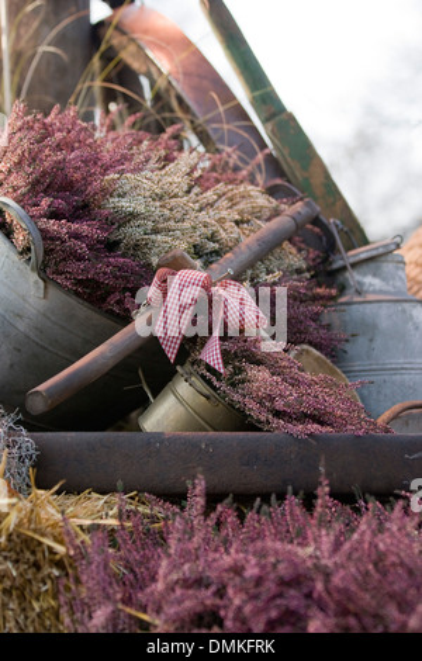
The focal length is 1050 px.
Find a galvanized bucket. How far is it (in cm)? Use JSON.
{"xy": [190, 408], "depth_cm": 139.4}
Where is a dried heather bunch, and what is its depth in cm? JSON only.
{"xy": [284, 393], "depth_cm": 133.3}
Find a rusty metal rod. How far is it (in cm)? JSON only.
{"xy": [135, 339], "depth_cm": 135.6}
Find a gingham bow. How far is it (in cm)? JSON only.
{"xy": [186, 304], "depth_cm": 135.6}
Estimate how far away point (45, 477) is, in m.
1.251
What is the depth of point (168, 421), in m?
1.416
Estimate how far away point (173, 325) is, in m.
1.360
